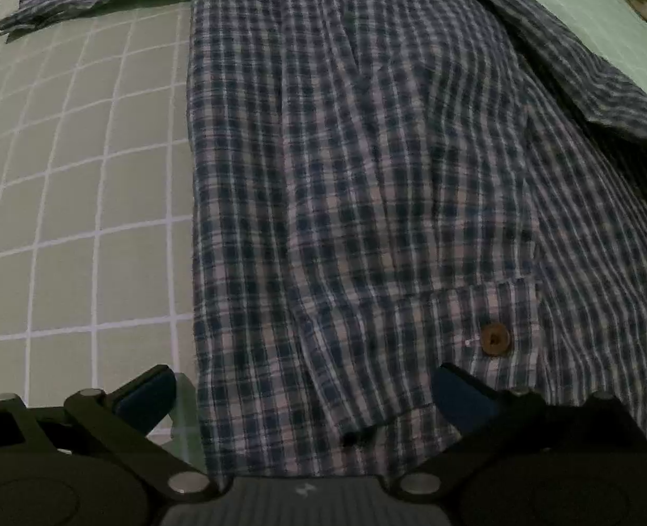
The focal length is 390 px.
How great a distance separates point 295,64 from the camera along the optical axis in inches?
7.64

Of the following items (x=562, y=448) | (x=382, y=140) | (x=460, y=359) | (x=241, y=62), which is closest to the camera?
(x=562, y=448)

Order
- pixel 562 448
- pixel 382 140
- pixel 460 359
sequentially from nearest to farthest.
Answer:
pixel 562 448 → pixel 460 359 → pixel 382 140

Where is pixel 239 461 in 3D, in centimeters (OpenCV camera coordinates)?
(-2.9, 7.0, 12.5)

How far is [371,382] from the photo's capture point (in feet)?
0.439

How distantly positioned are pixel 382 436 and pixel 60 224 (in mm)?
177

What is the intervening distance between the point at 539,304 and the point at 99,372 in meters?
0.184

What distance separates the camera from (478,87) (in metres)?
0.176

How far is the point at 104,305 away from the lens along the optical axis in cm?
15.1

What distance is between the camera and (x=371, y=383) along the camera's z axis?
0.134 m

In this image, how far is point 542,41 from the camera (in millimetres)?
197

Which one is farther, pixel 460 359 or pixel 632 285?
pixel 632 285

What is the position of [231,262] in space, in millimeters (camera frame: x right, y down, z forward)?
(-36, 0, 152)

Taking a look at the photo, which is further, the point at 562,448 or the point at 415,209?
the point at 415,209

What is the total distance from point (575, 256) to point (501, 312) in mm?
72

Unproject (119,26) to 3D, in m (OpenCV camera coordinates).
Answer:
(-0.150, -0.181, 0.228)

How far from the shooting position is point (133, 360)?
5.67 inches

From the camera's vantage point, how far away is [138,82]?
203mm

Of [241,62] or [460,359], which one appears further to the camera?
[241,62]

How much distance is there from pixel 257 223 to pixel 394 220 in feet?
0.180

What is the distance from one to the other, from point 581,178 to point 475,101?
77mm

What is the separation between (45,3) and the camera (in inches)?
8.69

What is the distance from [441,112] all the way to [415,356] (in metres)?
0.109
